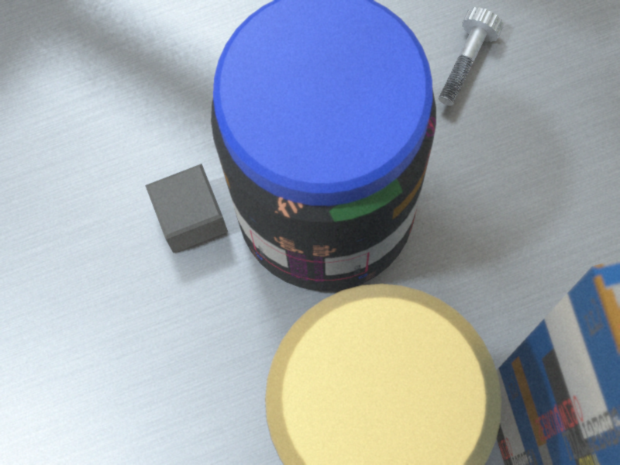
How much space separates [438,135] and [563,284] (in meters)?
0.070

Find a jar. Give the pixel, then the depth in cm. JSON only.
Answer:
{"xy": [324, 137], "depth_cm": 28.9}

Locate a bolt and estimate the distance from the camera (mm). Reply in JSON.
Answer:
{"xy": [478, 32], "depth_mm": 407}

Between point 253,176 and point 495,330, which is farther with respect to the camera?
point 495,330

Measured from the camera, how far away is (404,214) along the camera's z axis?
1.103 ft

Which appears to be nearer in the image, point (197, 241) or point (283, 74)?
point (283, 74)

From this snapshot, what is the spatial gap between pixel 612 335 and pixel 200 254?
0.207 meters

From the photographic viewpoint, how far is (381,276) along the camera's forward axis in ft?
1.292

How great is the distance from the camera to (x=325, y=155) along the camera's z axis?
0.288 metres

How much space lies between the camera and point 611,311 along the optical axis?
21.3 centimetres

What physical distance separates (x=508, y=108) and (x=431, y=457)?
0.195 metres

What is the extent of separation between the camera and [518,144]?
0.406 metres

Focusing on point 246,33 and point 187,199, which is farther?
point 187,199

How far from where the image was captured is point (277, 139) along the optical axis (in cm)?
28.9

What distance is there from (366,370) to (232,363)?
0.142m

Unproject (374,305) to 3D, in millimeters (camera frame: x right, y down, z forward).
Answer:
(15, 17, 255)

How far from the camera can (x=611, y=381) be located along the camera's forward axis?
0.223 meters

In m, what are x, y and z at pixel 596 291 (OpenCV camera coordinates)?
(0.055, 0.011, 0.217)

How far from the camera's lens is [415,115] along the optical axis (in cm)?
29.0
